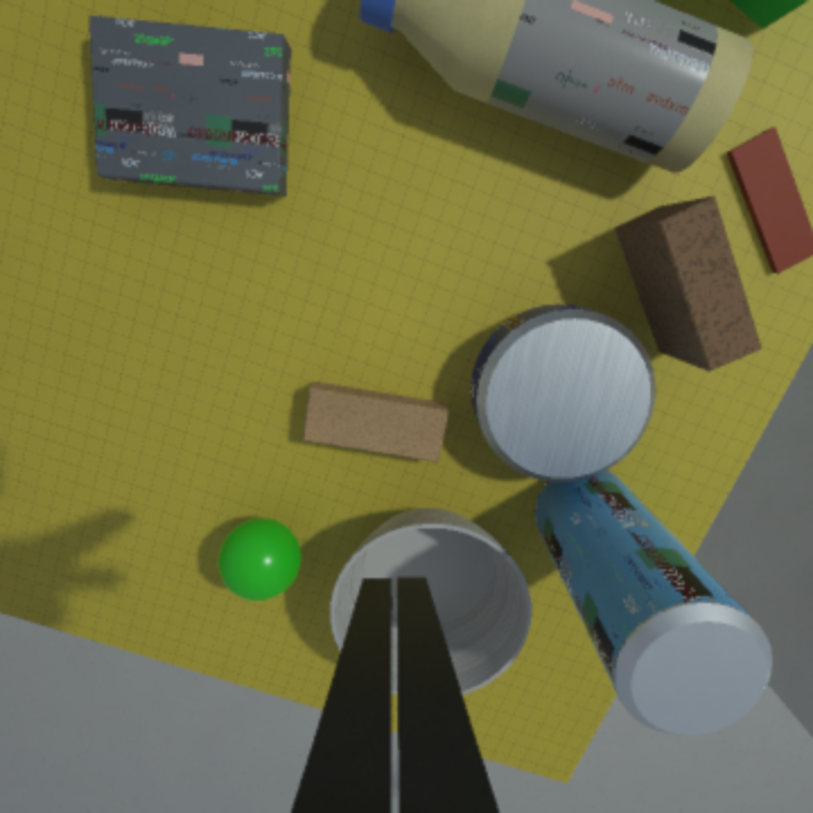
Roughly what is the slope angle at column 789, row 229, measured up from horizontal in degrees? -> 0 degrees
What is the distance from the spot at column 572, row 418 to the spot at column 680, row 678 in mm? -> 117 mm
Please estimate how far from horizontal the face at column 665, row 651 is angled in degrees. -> 1 degree
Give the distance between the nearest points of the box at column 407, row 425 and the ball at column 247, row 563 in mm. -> 48 mm
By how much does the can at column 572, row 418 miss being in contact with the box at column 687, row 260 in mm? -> 15 mm
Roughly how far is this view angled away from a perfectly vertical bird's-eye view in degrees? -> 15 degrees
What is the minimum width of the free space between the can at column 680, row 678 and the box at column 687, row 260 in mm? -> 67 mm
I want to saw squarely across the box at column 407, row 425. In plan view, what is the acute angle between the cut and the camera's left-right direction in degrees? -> 80 degrees
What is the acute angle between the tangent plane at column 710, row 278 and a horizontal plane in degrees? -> 0 degrees
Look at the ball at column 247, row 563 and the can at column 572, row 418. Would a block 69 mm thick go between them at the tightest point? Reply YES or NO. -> YES
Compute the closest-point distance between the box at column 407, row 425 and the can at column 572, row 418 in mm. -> 13 mm
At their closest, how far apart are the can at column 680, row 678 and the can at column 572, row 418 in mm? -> 4 mm
